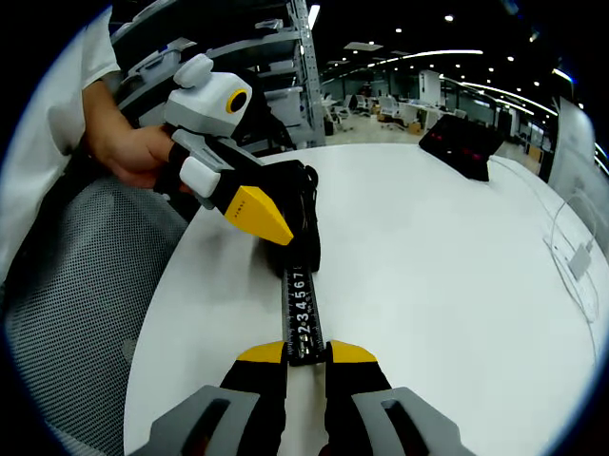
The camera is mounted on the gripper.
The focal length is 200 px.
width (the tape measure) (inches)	0.9
